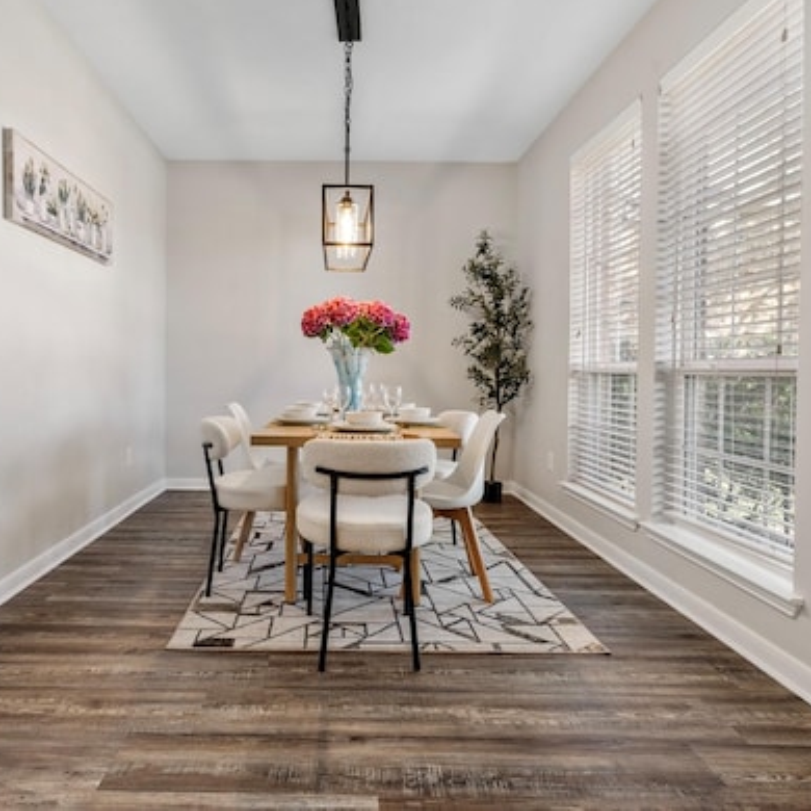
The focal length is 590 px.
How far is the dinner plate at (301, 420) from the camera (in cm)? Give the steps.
Edges: (274, 419), (330, 420)
Real size ≈ 28.5 cm
Apparent size = √((330 − 274)² + (420 − 419)²) = 56 px
Depth = focal length × real size ÷ apparent size = 590 × 28.5 ÷ 56 = 300.3 cm
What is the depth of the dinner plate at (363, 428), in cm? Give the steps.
Edges: (330, 428), (395, 430)
Real size ≈ 29.9 cm
Apparent size = √((395 − 330)² + (430 − 428)²) = 65 px
Depth = focal length × real size ÷ apparent size = 590 × 29.9 ÷ 65 = 271.4 cm
